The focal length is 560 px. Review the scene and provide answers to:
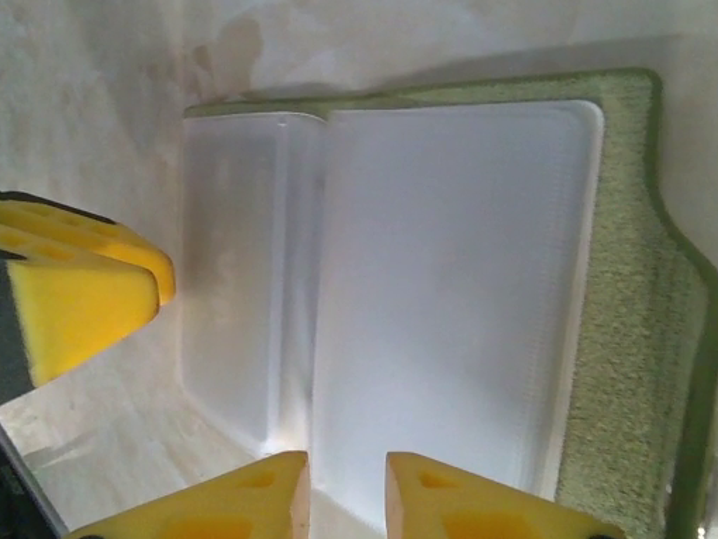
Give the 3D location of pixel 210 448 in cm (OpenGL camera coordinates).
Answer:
(-5.7, -6.8, -20.9)

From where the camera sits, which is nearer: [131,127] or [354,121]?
[354,121]

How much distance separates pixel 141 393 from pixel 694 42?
0.24 meters

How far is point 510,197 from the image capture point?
108mm

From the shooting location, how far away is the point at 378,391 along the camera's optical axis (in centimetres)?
13.1

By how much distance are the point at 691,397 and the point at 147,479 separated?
0.23m

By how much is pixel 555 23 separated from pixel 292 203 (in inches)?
2.89

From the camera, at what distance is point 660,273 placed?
9.6cm

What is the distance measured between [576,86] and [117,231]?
0.15 metres

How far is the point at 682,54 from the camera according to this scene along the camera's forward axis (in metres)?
0.09

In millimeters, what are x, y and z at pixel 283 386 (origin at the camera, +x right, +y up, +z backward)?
(-22, -34, -159)

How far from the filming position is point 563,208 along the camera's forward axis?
105mm

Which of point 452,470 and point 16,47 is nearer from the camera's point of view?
point 452,470

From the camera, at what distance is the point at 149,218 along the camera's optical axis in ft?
0.74

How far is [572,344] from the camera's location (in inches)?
4.15

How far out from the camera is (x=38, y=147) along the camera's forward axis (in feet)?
1.04

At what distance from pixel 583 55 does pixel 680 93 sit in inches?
0.74

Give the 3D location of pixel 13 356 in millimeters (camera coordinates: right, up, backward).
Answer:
(-91, -23, -142)

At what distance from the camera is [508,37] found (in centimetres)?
11.2

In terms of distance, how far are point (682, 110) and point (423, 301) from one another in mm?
59

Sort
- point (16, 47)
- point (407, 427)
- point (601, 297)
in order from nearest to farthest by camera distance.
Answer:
point (601, 297) → point (407, 427) → point (16, 47)

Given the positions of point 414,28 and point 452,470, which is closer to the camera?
point 452,470

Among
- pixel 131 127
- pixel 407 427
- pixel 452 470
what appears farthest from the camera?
pixel 131 127
